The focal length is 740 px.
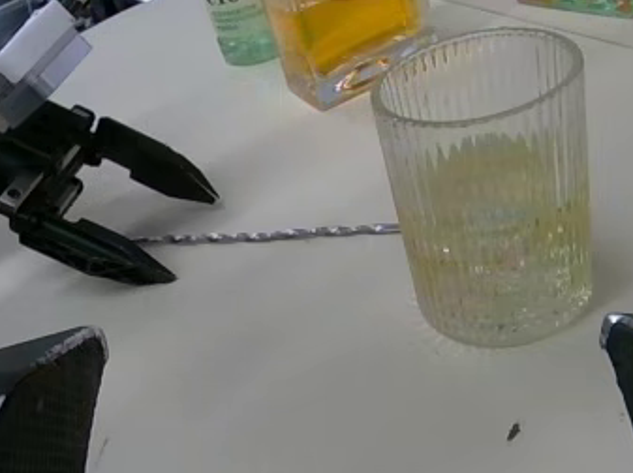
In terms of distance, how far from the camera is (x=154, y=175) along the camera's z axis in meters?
0.405

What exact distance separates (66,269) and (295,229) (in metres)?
0.130

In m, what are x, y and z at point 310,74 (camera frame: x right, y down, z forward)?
(-0.004, -0.100, 0.464)

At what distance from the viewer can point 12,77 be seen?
322 millimetres

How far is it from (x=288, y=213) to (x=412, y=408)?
154 mm

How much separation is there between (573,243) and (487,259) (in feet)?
0.112

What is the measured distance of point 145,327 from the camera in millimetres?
336

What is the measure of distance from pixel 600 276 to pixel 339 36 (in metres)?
0.237

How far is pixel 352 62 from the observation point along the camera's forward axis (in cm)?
46.8

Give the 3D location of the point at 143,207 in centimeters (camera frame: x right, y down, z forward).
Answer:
(-10.2, -1.7, 42.9)

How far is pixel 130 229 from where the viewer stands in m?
0.413

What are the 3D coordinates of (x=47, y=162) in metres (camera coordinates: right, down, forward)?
(-0.134, -0.037, 0.363)

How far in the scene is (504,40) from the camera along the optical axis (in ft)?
0.874

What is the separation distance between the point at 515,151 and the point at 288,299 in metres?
0.134

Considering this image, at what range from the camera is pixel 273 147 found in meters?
0.451

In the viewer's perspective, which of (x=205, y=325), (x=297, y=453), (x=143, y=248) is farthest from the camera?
(x=143, y=248)

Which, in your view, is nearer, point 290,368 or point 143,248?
point 290,368

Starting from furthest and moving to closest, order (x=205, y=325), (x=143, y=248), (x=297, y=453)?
(x=143, y=248) > (x=205, y=325) > (x=297, y=453)

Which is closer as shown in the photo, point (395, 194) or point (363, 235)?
point (395, 194)

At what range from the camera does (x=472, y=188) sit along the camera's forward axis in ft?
0.770

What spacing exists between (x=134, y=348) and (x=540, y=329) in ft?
0.571

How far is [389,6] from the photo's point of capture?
46.2cm
